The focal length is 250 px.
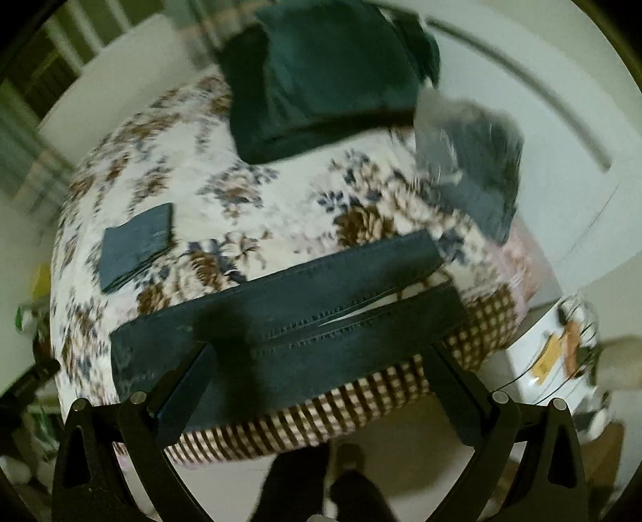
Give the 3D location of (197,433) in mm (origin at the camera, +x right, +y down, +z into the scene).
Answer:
(-264, 350, 407)

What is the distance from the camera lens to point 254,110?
19.84 inches

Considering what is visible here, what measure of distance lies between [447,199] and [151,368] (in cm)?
80.7

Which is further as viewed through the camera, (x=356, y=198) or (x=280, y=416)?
(x=356, y=198)

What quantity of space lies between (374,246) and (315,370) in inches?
10.68

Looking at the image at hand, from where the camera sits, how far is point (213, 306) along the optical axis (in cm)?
49.7

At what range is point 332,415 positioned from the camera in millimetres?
402

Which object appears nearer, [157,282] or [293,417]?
[293,417]

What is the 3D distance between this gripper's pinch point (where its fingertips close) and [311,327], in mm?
338

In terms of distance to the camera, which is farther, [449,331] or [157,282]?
[157,282]

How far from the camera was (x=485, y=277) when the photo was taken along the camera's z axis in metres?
0.444

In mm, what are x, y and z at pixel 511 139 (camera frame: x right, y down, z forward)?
(438, -303, 369)

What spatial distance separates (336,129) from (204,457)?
84.0 cm

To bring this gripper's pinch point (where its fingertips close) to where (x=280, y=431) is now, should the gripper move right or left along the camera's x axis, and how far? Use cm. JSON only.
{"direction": "left", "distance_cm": 7.4}

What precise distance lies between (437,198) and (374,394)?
1.472 ft

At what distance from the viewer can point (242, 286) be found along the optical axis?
0.504m

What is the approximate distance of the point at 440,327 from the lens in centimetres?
42.5

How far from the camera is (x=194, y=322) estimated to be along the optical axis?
0.491 metres

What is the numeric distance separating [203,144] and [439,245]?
0.761 m

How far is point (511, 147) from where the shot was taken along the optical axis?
1.253 feet

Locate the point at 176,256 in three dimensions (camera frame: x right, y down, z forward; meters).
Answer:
(-0.365, -0.042, 0.560)

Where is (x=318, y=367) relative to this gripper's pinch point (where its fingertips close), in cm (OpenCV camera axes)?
(-0.2, 13.9, 30.5)

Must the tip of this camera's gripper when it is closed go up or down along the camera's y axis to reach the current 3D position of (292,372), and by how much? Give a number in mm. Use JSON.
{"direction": "down", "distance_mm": 151}

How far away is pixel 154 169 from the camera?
26.74 inches

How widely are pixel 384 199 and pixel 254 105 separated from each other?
1.308 ft
